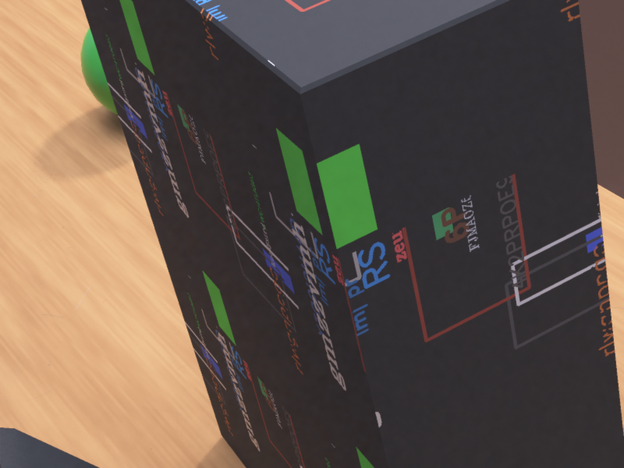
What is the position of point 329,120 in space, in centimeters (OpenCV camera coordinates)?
(0.3, -2.2, 28.6)

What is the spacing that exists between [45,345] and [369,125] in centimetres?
31.6

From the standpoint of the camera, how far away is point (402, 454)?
338mm

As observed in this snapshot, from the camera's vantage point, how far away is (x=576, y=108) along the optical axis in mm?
315

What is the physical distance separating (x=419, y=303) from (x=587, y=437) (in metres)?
0.07

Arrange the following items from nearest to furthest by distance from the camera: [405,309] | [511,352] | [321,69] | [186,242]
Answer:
[321,69] < [405,309] < [511,352] < [186,242]

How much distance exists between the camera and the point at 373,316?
314mm

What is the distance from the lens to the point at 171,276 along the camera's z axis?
1.547ft

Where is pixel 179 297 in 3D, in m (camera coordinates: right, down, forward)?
(-0.043, 0.020, 0.476)

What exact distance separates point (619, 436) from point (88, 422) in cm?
22.8

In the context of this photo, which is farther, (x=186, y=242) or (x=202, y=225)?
(x=186, y=242)

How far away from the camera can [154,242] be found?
0.62 m

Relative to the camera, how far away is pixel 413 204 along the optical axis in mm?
305

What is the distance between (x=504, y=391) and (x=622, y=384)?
165 mm

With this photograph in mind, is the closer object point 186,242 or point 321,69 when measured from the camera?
point 321,69

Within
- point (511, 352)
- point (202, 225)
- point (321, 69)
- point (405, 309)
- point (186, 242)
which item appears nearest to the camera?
point (321, 69)

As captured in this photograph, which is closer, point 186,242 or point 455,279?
point 455,279

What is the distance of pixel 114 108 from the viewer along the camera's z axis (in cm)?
68.4

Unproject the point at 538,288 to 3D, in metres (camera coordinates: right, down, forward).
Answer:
(0.051, 0.012, 0.334)

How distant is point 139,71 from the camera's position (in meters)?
0.39

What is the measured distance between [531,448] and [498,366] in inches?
1.20

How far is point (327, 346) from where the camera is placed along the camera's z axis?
1.114 feet

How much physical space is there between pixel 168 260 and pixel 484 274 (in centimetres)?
16.3
